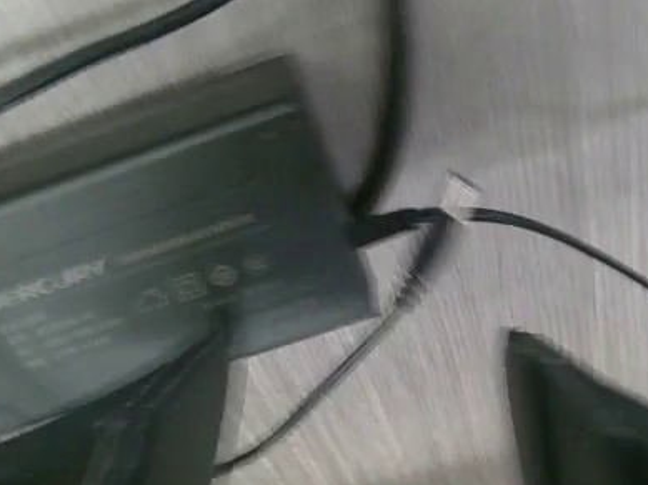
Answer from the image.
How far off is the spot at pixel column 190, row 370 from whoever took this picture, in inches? That's 4.5 in.
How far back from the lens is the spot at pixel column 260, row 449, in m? It's about 0.247 m away.
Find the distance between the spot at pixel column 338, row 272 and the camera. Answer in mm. 155 mm from the camera.
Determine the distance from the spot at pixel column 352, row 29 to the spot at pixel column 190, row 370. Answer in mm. Around 94 mm, point to point.
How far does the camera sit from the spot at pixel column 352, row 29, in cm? Estimated at 16.2 cm.
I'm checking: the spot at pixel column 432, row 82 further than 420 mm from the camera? No.
